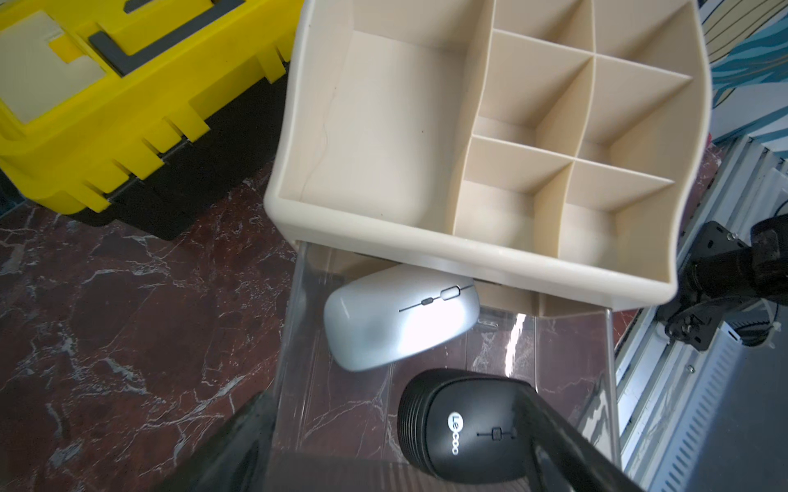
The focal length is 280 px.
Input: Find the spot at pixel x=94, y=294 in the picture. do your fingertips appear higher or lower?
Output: lower
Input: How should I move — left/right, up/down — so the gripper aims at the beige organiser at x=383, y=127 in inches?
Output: left: 0.2 inches / up: 2.8 inches
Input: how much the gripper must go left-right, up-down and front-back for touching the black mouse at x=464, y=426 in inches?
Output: right: 1.7 inches / down: 3.0 inches / forward: 1.5 inches
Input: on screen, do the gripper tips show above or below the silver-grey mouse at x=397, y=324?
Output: below
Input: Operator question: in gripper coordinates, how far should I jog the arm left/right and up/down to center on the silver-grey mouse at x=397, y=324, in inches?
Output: right: 0.1 inches / down: 1.4 inches
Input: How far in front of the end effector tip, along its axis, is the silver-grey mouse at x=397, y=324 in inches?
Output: roughly 3.0 inches
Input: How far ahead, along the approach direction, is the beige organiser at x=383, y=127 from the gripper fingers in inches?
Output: roughly 4.8 inches
